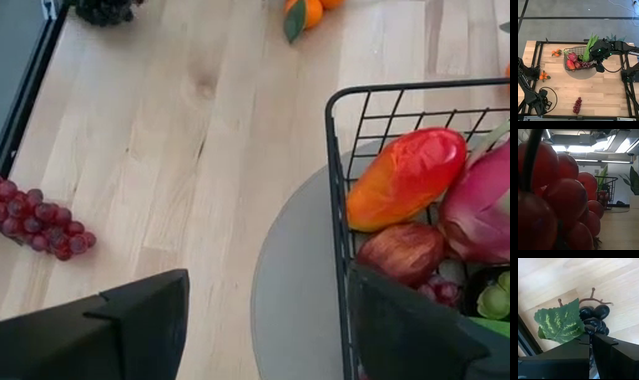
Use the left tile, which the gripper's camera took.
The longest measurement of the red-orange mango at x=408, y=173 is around 114mm.
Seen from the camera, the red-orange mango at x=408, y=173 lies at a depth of 327mm.
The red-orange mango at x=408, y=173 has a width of 58mm.
